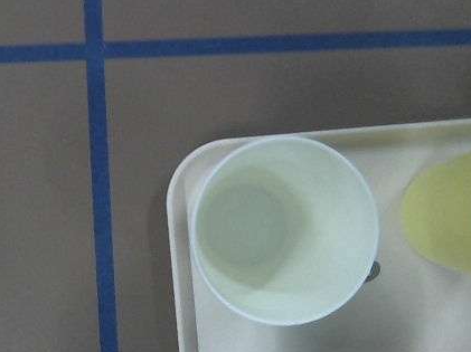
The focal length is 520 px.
- estimated width of the white cup at (284,224): 3.4 inches
